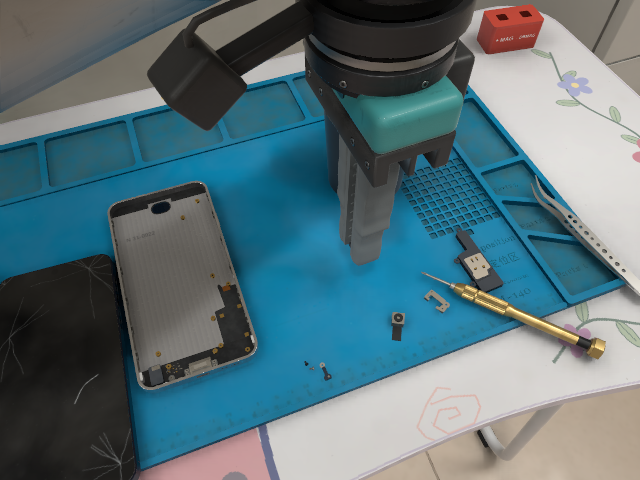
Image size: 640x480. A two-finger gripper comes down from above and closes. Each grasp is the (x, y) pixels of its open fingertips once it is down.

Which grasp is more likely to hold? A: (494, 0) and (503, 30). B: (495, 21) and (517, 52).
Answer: B

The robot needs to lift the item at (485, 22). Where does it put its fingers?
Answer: [[475, 25], [539, 48]]

